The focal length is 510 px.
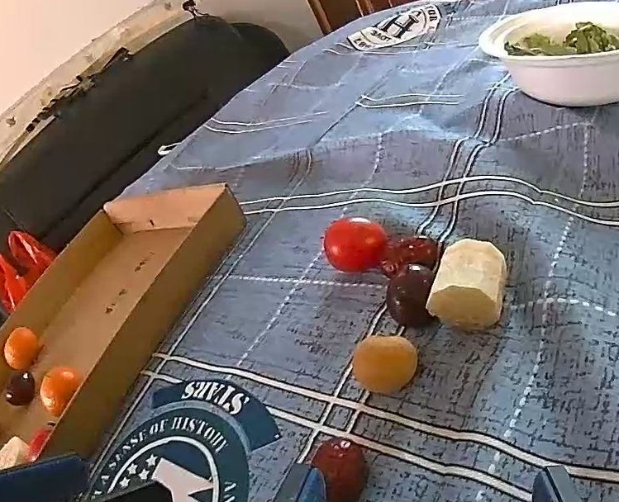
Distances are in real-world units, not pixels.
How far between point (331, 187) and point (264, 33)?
1.273m

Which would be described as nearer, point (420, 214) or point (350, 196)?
point (420, 214)

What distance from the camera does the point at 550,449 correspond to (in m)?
0.157

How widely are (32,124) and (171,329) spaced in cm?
135.4

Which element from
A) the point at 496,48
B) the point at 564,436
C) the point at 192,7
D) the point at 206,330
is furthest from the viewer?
the point at 192,7

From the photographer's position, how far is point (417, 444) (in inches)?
7.38

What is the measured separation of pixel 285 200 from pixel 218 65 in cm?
113.7

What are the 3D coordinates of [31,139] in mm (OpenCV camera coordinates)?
(-827, -354, 1318)

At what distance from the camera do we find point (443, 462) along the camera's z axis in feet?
0.575

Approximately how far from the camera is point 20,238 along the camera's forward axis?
3.684ft

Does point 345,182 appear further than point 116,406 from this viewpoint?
Yes

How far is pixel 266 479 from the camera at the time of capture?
0.690 feet

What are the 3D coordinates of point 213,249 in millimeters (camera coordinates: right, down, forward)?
(-72, -2, 375)

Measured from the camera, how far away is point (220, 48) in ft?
4.566

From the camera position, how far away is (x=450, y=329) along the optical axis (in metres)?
0.225

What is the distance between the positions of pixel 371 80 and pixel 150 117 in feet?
3.170

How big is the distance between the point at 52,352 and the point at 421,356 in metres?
0.336

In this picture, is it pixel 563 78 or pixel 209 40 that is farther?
pixel 209 40

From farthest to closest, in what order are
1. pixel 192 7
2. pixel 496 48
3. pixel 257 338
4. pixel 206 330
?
pixel 192 7
pixel 496 48
pixel 206 330
pixel 257 338

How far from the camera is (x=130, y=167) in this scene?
1.313 meters

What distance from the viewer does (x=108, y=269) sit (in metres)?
0.468

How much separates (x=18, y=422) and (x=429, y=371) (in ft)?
1.105

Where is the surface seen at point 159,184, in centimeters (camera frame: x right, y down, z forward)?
(-17.2, -7.9, 56.4)
